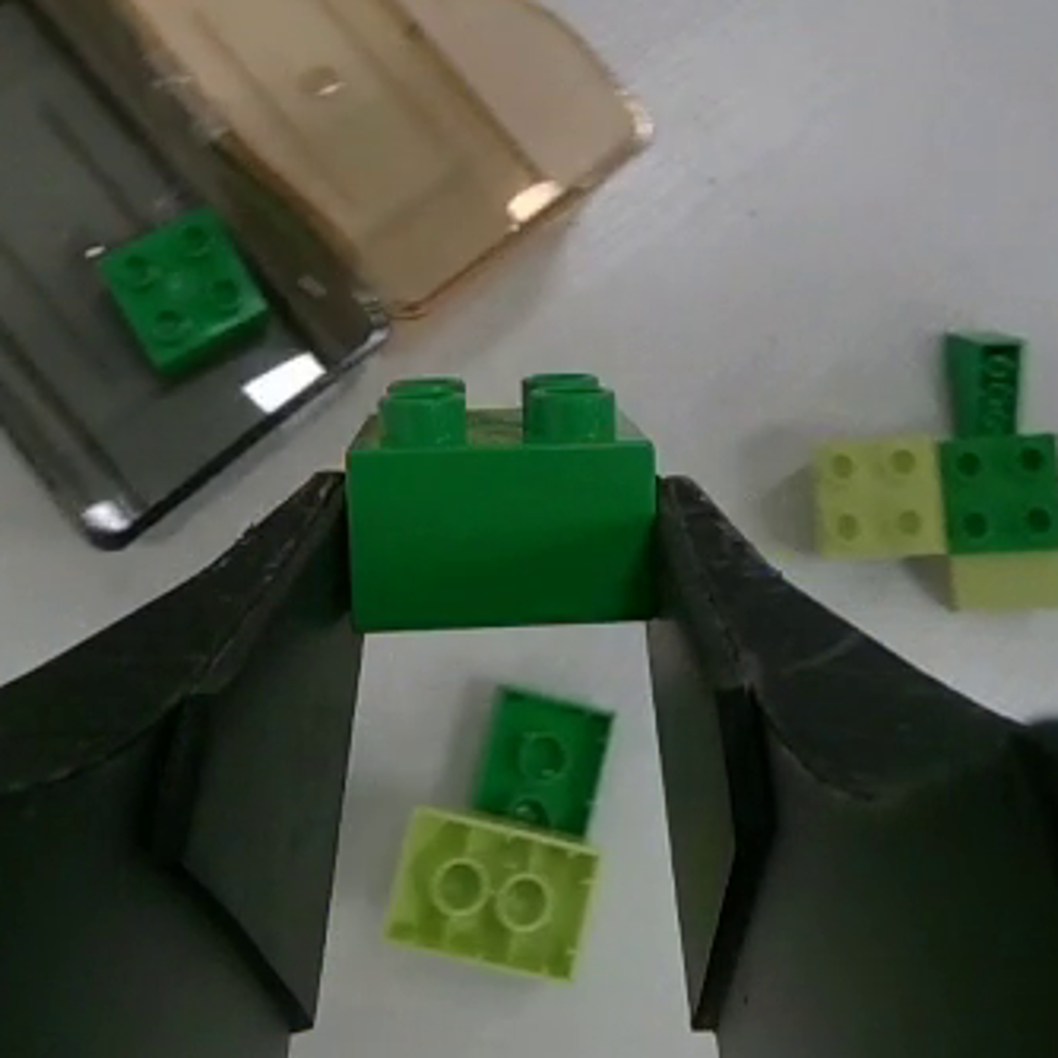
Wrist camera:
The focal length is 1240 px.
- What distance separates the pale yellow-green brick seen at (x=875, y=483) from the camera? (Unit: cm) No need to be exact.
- 33 cm
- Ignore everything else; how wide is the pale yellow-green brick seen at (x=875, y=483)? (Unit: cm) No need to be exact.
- 3 cm
